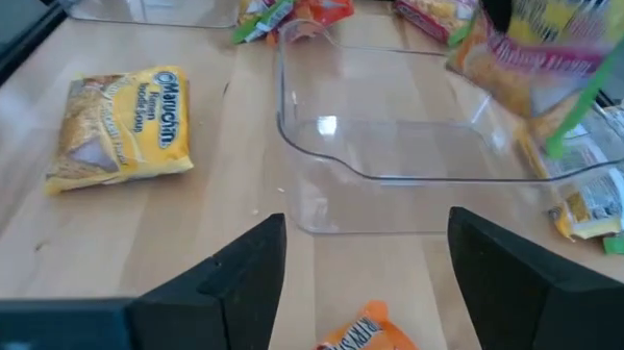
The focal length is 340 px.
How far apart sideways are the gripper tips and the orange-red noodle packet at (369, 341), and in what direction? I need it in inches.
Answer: Right: 0.5 inches
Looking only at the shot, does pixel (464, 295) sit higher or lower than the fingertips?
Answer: Lower
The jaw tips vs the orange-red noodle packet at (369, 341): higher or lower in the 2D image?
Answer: Higher
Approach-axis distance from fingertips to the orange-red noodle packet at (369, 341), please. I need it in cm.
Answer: About 5.7 centimetres
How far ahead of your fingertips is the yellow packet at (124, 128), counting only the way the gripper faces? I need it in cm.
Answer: About 18.2 centimetres
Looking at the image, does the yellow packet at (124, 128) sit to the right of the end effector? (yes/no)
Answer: No
